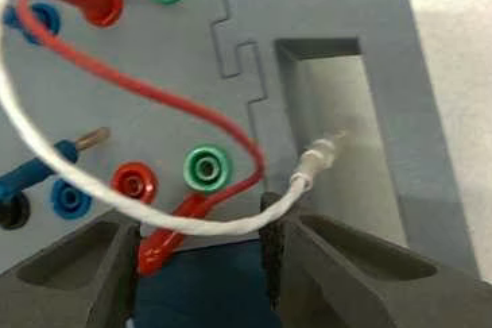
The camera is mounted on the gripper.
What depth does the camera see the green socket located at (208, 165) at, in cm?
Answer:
Approximately 16.1 centimetres.
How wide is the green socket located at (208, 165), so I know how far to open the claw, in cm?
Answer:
About 1.3 centimetres, judging by the image.
